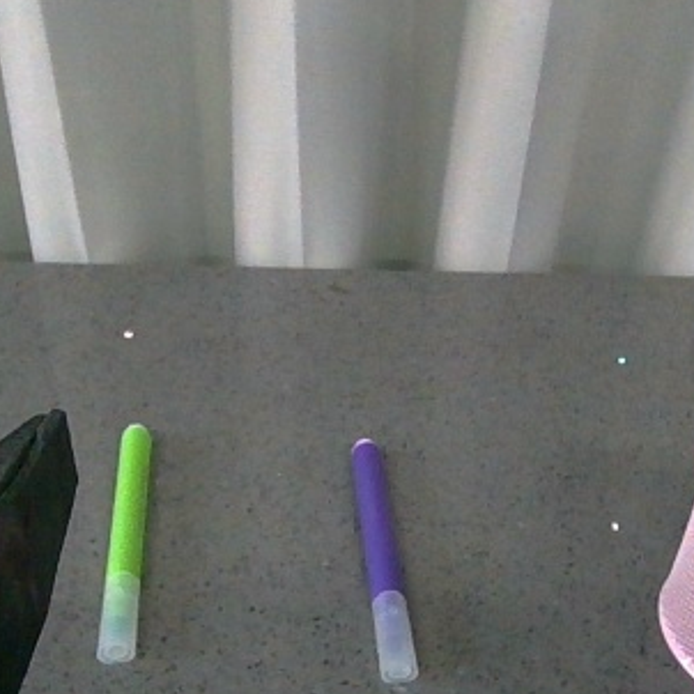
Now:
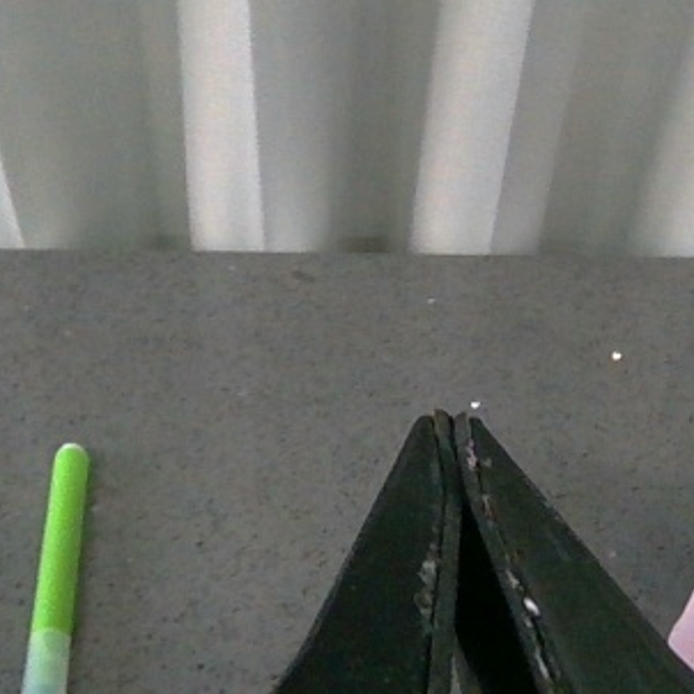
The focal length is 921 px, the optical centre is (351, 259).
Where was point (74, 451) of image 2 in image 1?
[139, 430]
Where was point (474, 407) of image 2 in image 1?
[492, 402]
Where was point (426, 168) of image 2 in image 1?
[449, 193]
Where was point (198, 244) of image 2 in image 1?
[243, 261]
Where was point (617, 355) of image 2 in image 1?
[622, 360]
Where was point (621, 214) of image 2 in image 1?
[629, 238]
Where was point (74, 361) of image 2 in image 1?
[135, 358]
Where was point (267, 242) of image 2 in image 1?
[306, 259]
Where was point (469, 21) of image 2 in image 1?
[489, 60]
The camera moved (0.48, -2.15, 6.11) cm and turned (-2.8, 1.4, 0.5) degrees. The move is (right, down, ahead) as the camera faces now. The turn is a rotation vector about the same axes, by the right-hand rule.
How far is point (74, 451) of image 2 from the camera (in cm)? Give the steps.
Same point in image 1: (139, 430)
Lens distortion: small
Corrected for the turn = (139, 430) rotated by (2.8, -1.4, -0.5) degrees = (118, 387)
Disparity in y = 387 − 451 = -64 px
Pixels from centre = 387 − 259 = 128 px
Depth = (focal length × move down − pixels from centre × move ahead) / disparity = (921 × (-2.15) − 128 × 6.11) / (-64) = (-1980.15 − 782.08) / (-64) = -2762.23 / (-64) = 43.2 cm
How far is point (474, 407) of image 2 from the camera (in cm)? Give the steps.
Same point in image 1: (492, 402)
Lens distortion: small
Corrected for the turn = (492, 402) rotated by (2.8, -1.4, -0.5) degrees = (469, 355)
Disparity in y = 355 − 407 = -52 px
Pixels from centre = 355 − 259 = 96 px
Depth = (focal length × move down − pixels from centre × move ahead) / disparity = (921 × (-2.15) − 96 × 6.11) / (-52) = (-1980.15 − 586.56) / (-52) = -2566.71 / (-52) = 49.4 cm
